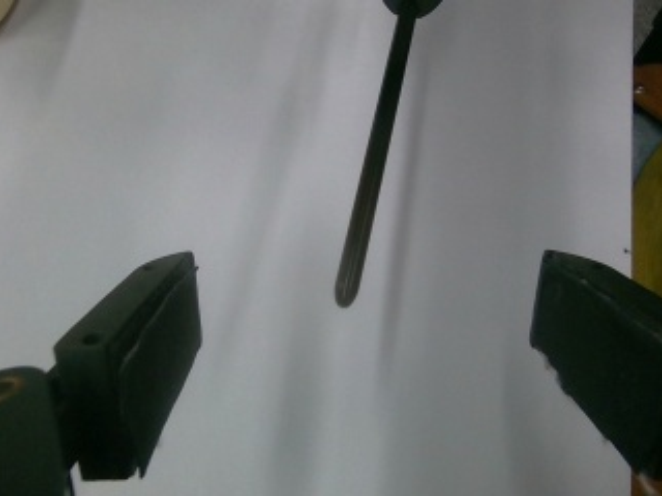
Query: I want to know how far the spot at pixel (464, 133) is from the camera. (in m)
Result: 0.196 m
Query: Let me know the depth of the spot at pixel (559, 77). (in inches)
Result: 8.1 in
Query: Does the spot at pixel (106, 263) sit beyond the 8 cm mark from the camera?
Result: yes
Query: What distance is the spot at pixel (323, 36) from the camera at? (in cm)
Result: 20.8 cm
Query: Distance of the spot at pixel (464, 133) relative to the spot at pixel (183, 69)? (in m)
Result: 0.129 m
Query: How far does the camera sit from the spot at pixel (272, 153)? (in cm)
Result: 19.1 cm
